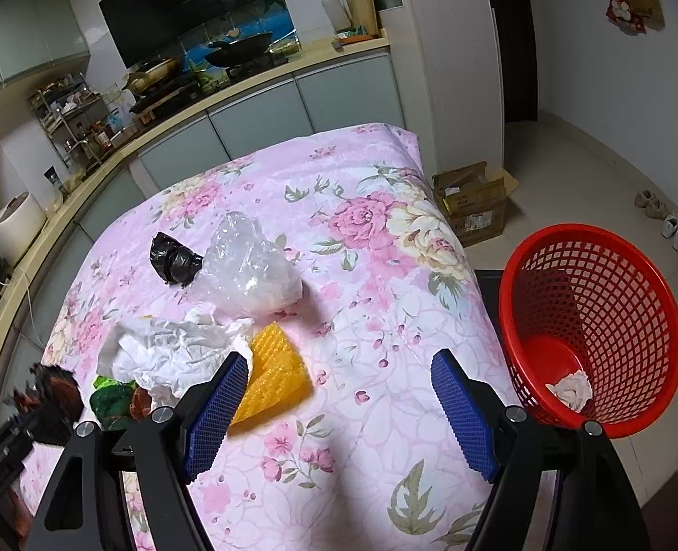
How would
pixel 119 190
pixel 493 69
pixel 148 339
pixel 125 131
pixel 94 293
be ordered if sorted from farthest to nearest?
pixel 125 131, pixel 119 190, pixel 493 69, pixel 94 293, pixel 148 339

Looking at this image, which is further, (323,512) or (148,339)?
(148,339)

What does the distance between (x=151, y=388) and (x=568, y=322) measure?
44.8 centimetres

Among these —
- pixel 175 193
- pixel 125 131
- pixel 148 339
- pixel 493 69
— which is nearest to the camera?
pixel 148 339

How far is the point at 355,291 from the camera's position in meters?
0.230

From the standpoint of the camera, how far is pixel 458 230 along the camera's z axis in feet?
3.418

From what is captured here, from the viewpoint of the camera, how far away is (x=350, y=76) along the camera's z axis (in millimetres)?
954

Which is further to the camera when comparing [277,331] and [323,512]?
[277,331]

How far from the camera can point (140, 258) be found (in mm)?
383

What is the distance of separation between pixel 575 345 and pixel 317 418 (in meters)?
0.361

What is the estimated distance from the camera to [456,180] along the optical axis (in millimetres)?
1041

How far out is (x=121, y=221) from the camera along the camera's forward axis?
1.591 feet

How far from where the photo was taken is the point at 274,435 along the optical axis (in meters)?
0.171

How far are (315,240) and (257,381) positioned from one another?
0.152 metres

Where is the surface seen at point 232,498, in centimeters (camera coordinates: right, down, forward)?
(-7.1, 14.8, 14.5)

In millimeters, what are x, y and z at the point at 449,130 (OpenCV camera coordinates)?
(392, -517, 912)

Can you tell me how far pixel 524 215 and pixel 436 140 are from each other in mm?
563

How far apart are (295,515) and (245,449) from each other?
0.058 meters

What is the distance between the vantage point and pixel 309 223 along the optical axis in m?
0.304

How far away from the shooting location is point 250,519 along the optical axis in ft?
0.438

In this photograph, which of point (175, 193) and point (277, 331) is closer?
point (277, 331)

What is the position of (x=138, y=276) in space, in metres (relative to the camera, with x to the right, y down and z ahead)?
(-0.288, 0.000, 0.355)

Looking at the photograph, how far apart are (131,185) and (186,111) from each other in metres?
0.406
